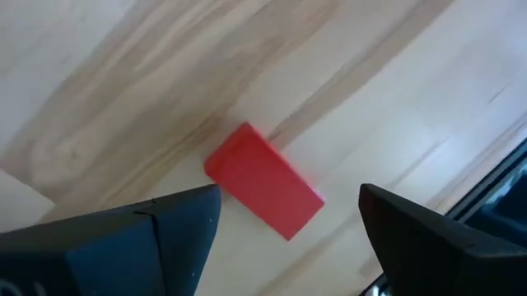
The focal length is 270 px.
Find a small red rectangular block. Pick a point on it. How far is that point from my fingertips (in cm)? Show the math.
Where the fingertips would meet: pixel (290, 197), depth ≈ 11.0 cm
Small red rectangular block: pixel (263, 182), depth ≈ 13.5 cm
Ahead = object depth - fingertip depth = 13.5 - 11.0 = 2.5 cm
Right of the fingertips ≈ -1.1 cm
Down from the fingertips ≈ -0.3 cm
Distance = sqrt(ahead^2 + right^2 + down^2) = sqrt(2.5^2 + (-1.1)^2 + (-0.3)^2) = 2.7 cm
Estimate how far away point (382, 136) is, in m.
0.17
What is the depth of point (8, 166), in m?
0.11
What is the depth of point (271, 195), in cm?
13.8
